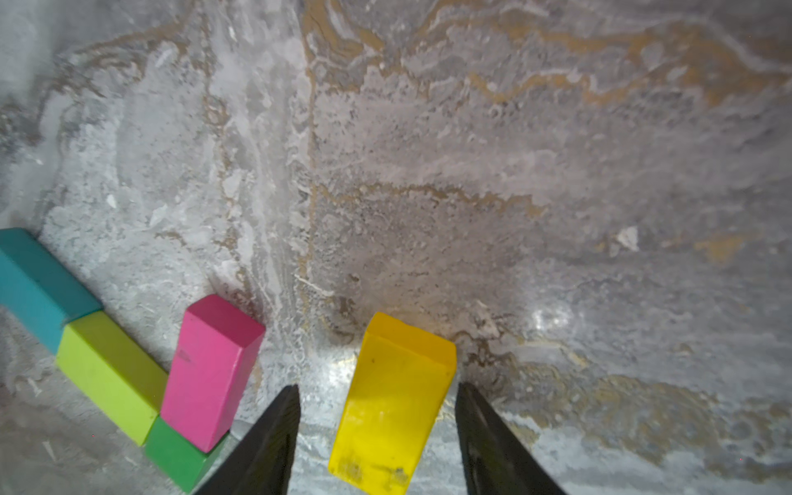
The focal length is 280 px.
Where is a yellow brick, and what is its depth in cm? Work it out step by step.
Pixel: (394, 399)
Endpoints: (348, 393), (432, 426)
Size in pixels = √((432 - 348)² + (426 - 393)²) = 90 px
Actual size ≈ 3.0 cm
Depth = focal length × actual size / size in pixels = 280 × 3.0 / 90 = 9.3 cm
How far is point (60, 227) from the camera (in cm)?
14.1
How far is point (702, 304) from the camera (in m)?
0.08
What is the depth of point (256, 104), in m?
0.10
